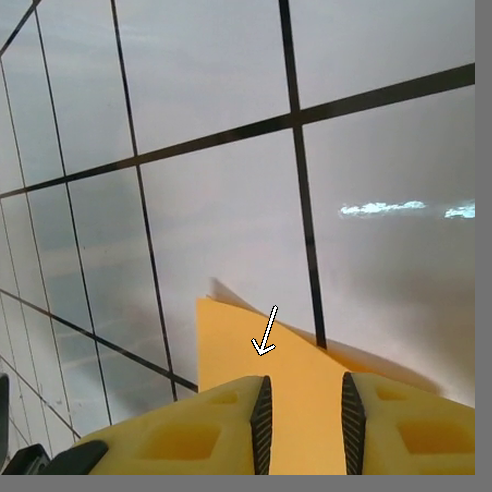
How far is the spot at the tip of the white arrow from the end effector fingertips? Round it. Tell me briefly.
Distance is 5 cm.
